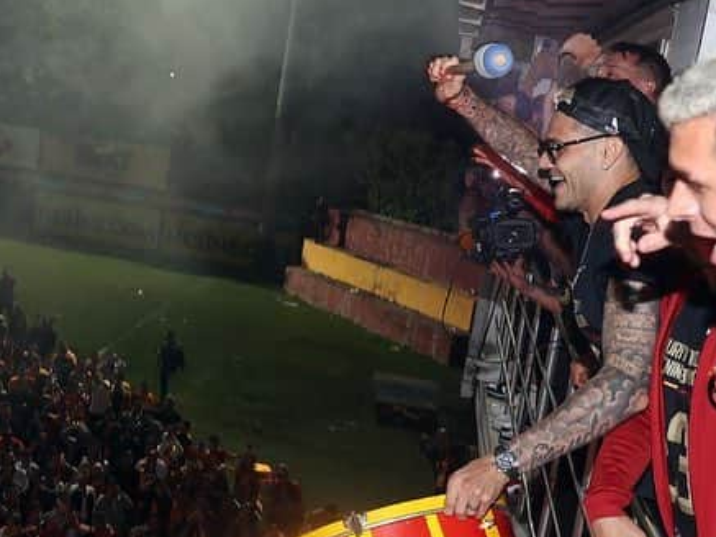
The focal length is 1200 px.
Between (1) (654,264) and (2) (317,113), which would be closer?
(1) (654,264)

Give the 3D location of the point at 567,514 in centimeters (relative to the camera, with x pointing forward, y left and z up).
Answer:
(693, -116, -138)

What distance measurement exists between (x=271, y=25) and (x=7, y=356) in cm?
1513

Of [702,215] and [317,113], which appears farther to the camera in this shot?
[317,113]

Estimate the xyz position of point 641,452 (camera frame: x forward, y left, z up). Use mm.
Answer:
(3327, -743, -492)

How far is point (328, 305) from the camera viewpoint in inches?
927

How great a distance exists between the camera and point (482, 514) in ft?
9.31

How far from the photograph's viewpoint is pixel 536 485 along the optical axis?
269 inches

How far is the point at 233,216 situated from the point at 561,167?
23.1 metres

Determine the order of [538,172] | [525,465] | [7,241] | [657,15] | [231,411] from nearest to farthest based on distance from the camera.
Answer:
1. [525,465]
2. [538,172]
3. [657,15]
4. [231,411]
5. [7,241]

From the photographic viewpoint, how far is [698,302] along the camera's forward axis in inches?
120

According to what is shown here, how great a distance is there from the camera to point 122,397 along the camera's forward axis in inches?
540

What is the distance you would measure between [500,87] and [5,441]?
6.04 meters

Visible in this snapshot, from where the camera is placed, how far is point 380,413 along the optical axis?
60.8ft

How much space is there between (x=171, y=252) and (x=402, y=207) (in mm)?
6506

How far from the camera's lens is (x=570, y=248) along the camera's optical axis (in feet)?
14.5

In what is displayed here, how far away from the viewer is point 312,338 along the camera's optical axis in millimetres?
22246

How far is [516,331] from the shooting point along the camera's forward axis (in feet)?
24.0

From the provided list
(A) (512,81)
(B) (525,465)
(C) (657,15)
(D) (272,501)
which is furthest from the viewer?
(D) (272,501)

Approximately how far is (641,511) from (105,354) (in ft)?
45.2

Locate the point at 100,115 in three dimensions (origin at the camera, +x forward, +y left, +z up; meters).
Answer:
(28.70, 6.22, 3.74)

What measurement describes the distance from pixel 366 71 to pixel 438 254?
334 inches
